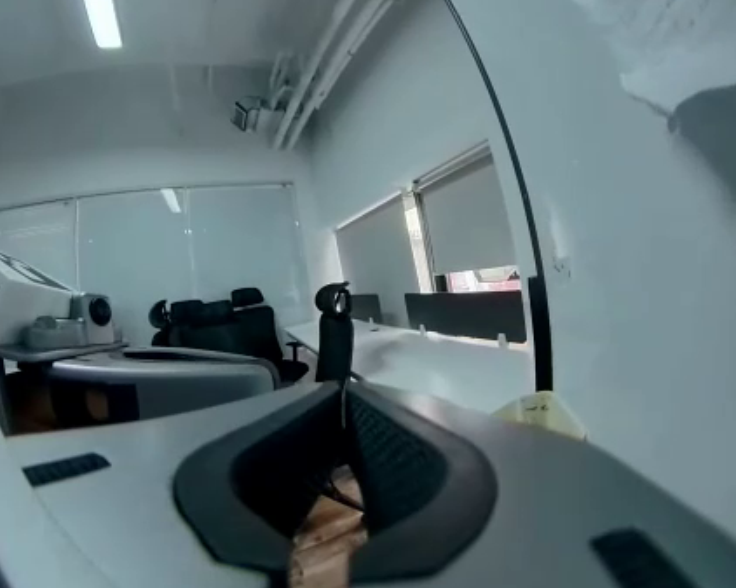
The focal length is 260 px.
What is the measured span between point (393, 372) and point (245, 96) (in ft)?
10.475

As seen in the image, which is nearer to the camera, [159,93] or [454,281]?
[454,281]

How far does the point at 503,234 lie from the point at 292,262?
2.056 metres

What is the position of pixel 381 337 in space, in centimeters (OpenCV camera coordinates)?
(8.6, 28.4, 172.4)

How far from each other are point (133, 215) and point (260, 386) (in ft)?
9.586

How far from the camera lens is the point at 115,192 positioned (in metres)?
1.776

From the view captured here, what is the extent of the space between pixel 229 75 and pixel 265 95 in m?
0.518

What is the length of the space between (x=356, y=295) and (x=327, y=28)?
6.597 feet

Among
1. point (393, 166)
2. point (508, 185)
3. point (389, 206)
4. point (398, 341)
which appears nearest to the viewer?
point (508, 185)

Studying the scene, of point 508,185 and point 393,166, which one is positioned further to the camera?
point 393,166

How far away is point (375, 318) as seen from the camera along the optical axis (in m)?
2.098

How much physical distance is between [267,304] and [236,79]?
266.8cm

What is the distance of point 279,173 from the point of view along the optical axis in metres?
2.587

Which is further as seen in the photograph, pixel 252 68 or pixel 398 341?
pixel 252 68

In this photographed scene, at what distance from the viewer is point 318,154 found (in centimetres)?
259.1

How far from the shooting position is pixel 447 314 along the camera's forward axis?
4.675 ft

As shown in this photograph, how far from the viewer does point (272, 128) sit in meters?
2.432

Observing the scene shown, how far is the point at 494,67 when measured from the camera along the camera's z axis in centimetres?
27.3

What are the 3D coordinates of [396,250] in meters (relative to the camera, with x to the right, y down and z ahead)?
(0.229, -0.339, 2.045)

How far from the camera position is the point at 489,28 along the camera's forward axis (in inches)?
9.03

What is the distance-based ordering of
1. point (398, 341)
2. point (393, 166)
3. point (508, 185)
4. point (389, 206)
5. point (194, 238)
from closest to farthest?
point (508, 185) → point (398, 341) → point (393, 166) → point (389, 206) → point (194, 238)

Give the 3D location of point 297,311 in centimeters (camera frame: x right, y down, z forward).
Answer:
(-74.1, 19.3, 272.5)

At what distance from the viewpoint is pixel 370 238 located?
2301 millimetres
